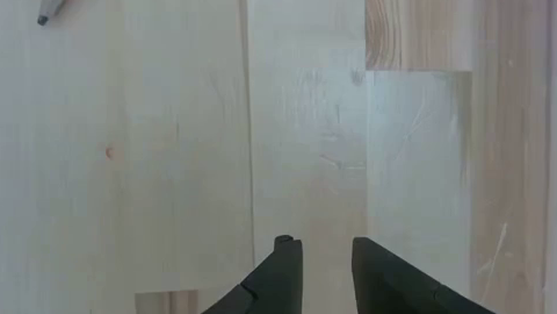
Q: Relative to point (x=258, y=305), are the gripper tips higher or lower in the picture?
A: The gripper tips are higher in the picture.
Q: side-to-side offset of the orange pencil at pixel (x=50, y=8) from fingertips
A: Looks like 9.2 centimeters left.
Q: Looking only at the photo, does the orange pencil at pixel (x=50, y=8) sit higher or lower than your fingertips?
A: The orange pencil at pixel (x=50, y=8) is higher in the photo.
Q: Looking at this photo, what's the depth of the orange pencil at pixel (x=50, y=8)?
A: It's 12.5 centimeters away.
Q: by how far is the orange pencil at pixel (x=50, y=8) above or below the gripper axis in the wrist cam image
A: That's 6.7 centimeters up, gripper frame.
